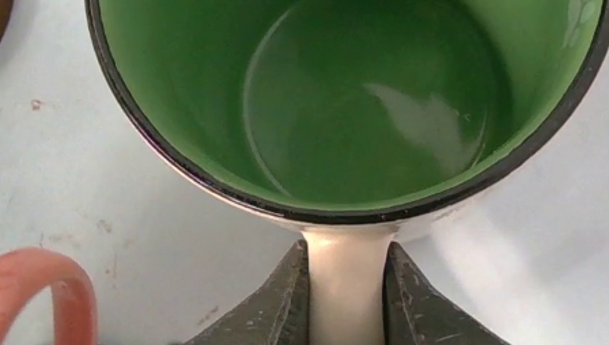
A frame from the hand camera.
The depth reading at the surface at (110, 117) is 22.6 centimeters.
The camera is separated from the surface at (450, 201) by 9.7 centimeters.
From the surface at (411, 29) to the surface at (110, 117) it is 11.9 centimeters.
